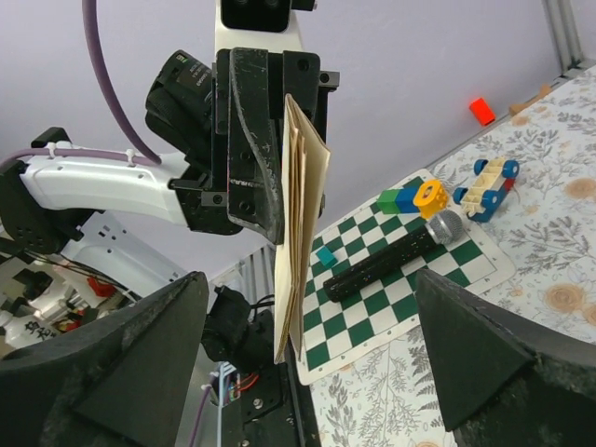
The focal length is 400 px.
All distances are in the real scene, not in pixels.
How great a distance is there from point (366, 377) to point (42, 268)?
1267 millimetres

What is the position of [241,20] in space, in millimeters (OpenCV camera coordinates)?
(-34, -124, 248)

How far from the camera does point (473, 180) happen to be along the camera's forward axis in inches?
26.34

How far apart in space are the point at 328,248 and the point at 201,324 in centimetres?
63.3

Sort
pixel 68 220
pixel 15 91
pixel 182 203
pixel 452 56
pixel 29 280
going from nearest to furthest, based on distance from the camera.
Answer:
pixel 182 203
pixel 68 220
pixel 15 91
pixel 452 56
pixel 29 280

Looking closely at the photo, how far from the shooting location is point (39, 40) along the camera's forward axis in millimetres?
648

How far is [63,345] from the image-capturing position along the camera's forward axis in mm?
81

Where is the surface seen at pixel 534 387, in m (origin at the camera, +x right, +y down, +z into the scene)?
(0.041, 0.028, 0.067)

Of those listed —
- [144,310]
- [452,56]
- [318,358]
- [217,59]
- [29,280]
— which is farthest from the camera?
[29,280]

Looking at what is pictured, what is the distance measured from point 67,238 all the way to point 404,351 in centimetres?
43.4

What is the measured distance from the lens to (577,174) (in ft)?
1.809

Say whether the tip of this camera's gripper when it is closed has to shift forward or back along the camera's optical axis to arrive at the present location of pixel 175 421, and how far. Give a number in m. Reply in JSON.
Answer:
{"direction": "back", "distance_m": 0.034}

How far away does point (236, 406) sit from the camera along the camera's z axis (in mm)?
609

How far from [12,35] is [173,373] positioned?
2.448 ft

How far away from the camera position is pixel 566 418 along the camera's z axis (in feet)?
0.191

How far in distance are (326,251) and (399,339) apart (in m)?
0.249

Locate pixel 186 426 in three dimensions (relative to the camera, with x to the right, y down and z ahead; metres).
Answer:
(-0.176, 0.324, 0.640)

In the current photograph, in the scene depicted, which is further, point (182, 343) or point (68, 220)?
point (68, 220)

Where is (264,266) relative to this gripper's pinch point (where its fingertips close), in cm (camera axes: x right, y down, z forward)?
(-7.3, 7.1, 70.2)

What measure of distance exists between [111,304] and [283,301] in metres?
1.084

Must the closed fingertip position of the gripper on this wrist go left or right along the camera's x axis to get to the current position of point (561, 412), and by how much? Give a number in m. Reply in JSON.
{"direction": "right", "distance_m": 0.035}

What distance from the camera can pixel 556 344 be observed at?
0.076 meters

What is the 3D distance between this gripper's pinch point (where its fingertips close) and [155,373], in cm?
6.5

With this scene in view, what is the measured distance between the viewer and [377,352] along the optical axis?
536 mm

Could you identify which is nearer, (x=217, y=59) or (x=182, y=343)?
(x=182, y=343)

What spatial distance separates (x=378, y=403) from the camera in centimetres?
48.2

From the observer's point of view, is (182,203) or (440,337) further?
(182,203)
